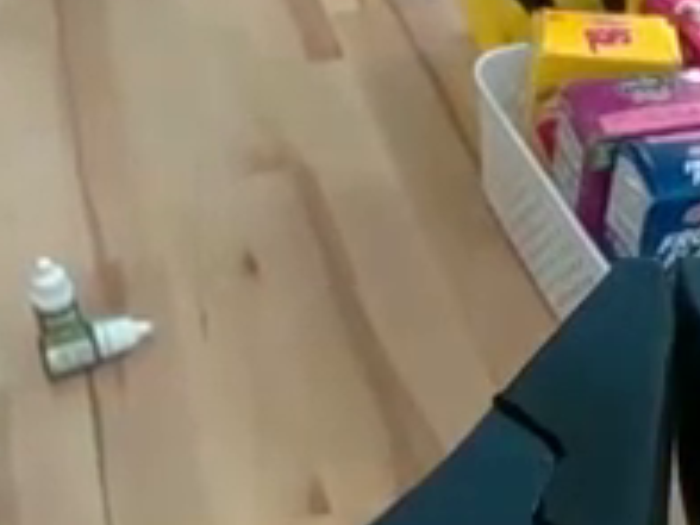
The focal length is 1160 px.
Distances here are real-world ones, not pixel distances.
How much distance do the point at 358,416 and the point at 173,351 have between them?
96mm

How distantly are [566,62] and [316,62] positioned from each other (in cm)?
24.6

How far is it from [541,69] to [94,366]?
0.808 feet

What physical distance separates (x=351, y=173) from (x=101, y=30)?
20.8cm

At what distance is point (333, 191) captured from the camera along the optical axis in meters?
0.66

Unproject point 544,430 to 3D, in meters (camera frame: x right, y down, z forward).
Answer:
(0.012, 0.010, 0.072)

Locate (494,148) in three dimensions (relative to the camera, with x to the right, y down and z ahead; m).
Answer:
(0.075, -0.059, 0.599)

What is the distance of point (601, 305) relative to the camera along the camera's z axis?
9.2cm

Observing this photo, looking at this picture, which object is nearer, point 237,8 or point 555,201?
point 555,201

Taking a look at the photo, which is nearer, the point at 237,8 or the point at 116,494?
the point at 116,494

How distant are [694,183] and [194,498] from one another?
0.811 feet

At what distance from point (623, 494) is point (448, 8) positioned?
0.74 meters

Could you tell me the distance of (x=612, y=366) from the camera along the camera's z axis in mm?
80

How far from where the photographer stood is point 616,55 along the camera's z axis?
526 millimetres

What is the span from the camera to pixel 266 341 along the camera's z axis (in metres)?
0.58

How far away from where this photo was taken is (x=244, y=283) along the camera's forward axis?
0.61m

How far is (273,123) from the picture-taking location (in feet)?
2.29

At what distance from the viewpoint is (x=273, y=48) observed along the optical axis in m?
0.75

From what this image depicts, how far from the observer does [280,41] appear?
758 millimetres

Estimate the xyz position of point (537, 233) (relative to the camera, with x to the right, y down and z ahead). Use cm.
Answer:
(9.3, -1.4, 57.0)
